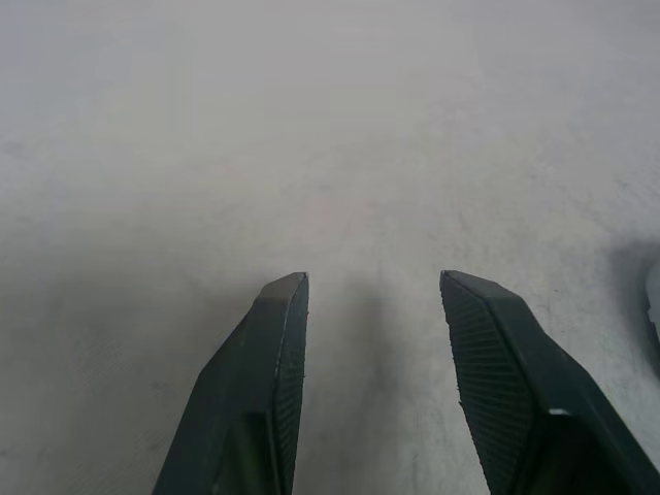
- Find the depth of the spot at pixel (614,291).
Options: 9.3 centimeters | 13.3 centimeters | 18.9 centimeters
- 13.3 centimeters
- Which one's further back, the spot at pixel (295,402) or the spot at pixel (635,405)?
Options: the spot at pixel (635,405) | the spot at pixel (295,402)
- the spot at pixel (635,405)
- Looking at this photo, what's the depth of the spot at pixel (410,438)?
Options: 9.5 centimeters | 19.9 centimeters
- 9.5 centimeters
- Which of the spot at pixel (326,197) and the spot at pixel (550,156) is at the front, depth-wise?
Options: the spot at pixel (550,156) | the spot at pixel (326,197)
- the spot at pixel (326,197)
- How far is the spot at pixel (561,326) from where the picture was taken?
Options: 12.1 centimeters | 7.1 centimeters
- 12.1 centimeters
- What's the distance between the spot at pixel (635,405) and the spot at pixel (326,197)?
Options: 10.9 centimeters | 29.6 centimeters | 18.0 centimeters
- 10.9 centimeters
